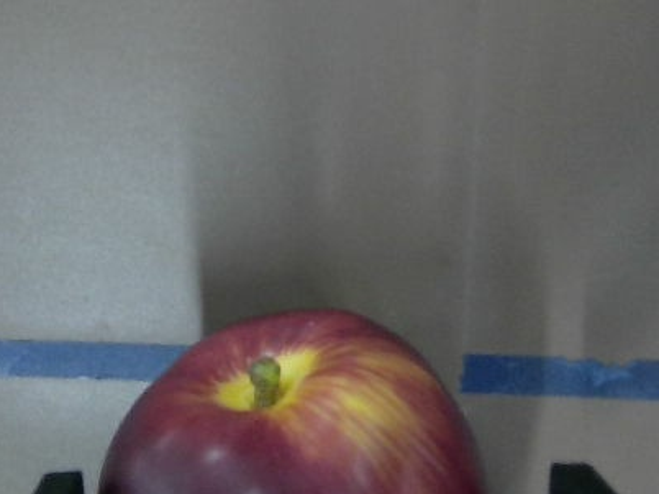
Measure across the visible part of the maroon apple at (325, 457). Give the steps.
Real size ≈ 6.7 cm
Edges: (107, 457), (476, 457)
Size in the image = 476 - 107 = 369 px
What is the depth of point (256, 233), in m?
0.178
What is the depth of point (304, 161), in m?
0.173
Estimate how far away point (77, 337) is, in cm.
18.9
